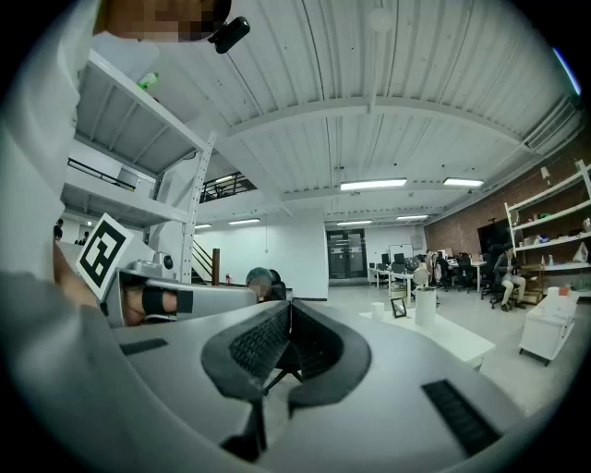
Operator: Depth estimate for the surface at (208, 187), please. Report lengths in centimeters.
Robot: That's 439.6 cm.
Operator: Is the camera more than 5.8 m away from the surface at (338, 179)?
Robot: no
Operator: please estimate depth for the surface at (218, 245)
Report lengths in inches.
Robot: About 199.9 in from the camera.
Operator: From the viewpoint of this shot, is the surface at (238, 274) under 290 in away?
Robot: yes
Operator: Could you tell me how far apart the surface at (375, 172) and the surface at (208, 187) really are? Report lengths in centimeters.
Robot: Approximately 509.8 cm.
